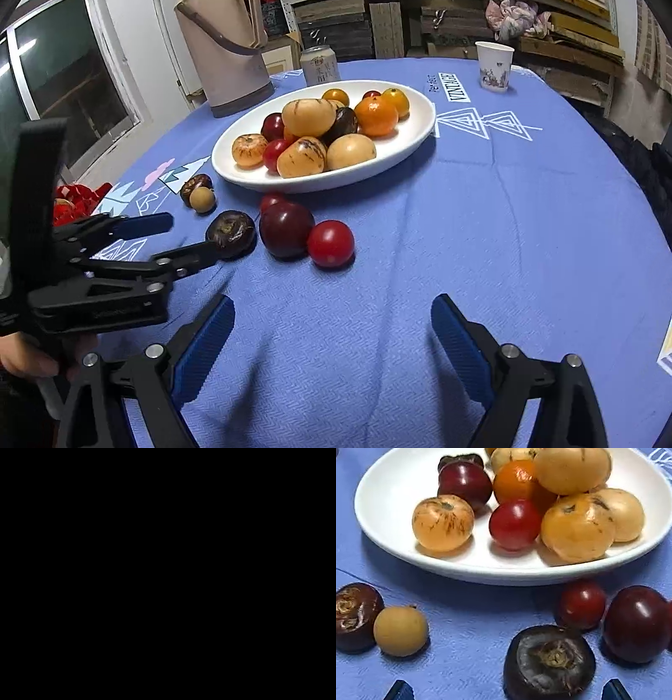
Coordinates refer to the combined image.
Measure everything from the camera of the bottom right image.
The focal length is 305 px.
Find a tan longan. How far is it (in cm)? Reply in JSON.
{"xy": [401, 631], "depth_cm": 14.5}
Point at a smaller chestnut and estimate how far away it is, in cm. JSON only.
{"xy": [350, 616], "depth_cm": 15.2}
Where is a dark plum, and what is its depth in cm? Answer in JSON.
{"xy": [637, 624], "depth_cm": 13.7}
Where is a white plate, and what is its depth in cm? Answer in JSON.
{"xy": [389, 485], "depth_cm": 23.7}
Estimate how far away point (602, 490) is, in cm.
19.6
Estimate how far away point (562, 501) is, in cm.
17.5
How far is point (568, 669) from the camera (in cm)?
13.2
